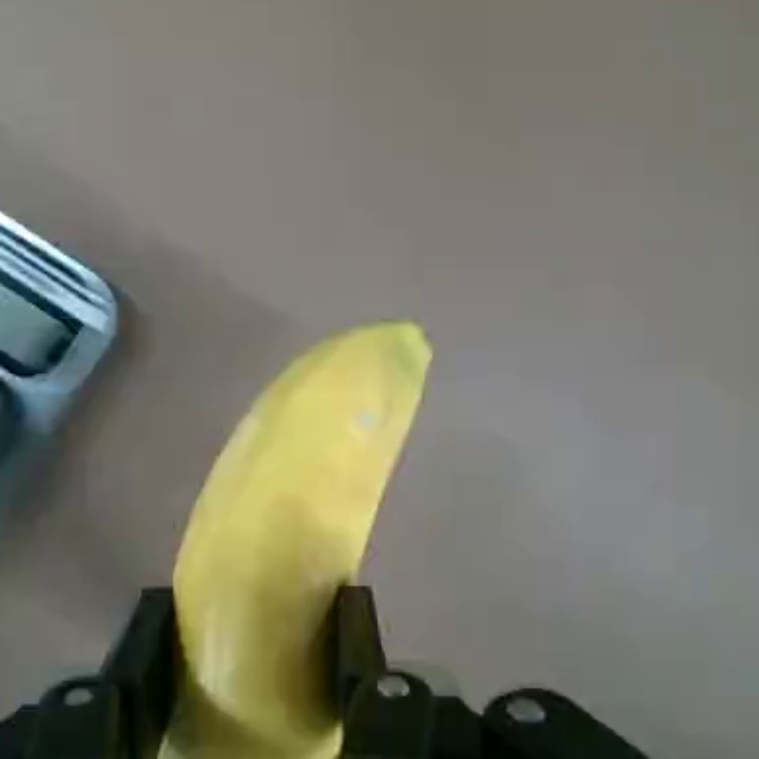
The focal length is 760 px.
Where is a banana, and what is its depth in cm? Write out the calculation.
Location: (284, 516)
Edges: (182, 547), (339, 585)
Size in pixels = √((339 - 182)² + (585 - 547)²) = 162 px
Physical size ≈ 3.2 cm
Distance from the camera = focal length × physical size / size in pixels = 760 × 3.2 / 162 = 15.0 cm
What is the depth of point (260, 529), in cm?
14.3
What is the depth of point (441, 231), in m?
0.324
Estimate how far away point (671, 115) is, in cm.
33.0
